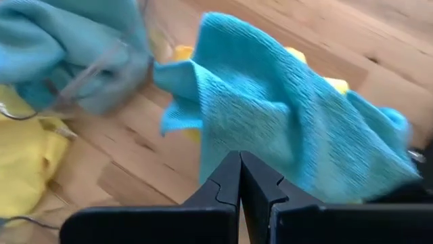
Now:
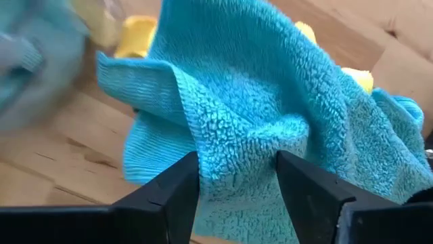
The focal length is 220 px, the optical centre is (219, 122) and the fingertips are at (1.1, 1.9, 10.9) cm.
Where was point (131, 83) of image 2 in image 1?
[171, 78]
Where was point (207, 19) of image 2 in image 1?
[223, 40]
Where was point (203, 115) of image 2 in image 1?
[209, 87]
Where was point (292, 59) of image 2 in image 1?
[274, 61]
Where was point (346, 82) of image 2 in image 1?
[319, 82]
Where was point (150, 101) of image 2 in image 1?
[180, 87]
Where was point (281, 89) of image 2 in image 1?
[270, 84]
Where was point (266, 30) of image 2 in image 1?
[258, 45]
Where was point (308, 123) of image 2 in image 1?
[289, 107]
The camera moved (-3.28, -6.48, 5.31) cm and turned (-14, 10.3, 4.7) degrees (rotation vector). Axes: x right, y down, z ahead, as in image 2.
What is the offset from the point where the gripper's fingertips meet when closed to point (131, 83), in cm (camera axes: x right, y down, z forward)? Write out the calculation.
Match in image 1: (171, 78)
Lens distortion: small
Corrected for the turn = (171, 78) rotated by (14, -10.3, -4.7) degrees = (114, 20)
Shift in y = 20 - 83 = -63 px
Pixels from centre = 20 - 122 = -102 px
Depth = (focal length * move down - pixels from centre * move ahead) / shift = (220 * (-6.48) - (-102) * 5.31) / (-63) = (-1425.6 - (-541.62)) / (-63) = -883.98 / (-63) = 14.0 cm
Right of the camera = (x - centre x) * depth / focal length = (131 - 219) * 14.0 / 220 = -5.6 cm
Down from the camera = (y - centre y) * depth / focal length = (83 - 122) * 14.0 / 220 = -2.5 cm
From the fingertips = (right, down, depth) - fingertips = (-5.6, -2.5, 14.0) - (1.1, 1.9, 10.9) = (-6.7, -4.4, 3.1) cm
Between the fingers? no
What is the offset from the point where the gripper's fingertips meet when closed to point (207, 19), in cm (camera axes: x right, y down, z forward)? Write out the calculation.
Match in image 1: (223, 40)
Lens distortion: small
Corrected for the turn = (223, 40) rotated by (14, -10.3, -4.7) degrees = (170, -29)
Shift in y = -29 - 19 = -48 px
Pixels from centre = -29 - 122 = -151 px
Depth = (focal length * move down - pixels from centre * move ahead) / shift = (220 * (-6.48) - (-151) * 5.31) / (-48) = (-1425.6 - (-801.81)) / (-48) = -623.79 / (-48) = 13.0 cm
Right of the camera = (x - centre x) * depth / focal length = (207 - 219) * 13.0 / 220 = -0.7 cm
Down from the camera = (y - centre y) * depth / focal length = (19 - 122) * 13.0 / 220 = -6.1 cm
From the fingertips = (right, down, depth) - fingertips = (-0.7, -6.1, 13.0) - (1.1, 1.9, 10.9) = (-1.8, -8.0, 2.1) cm
Between the fingers? no
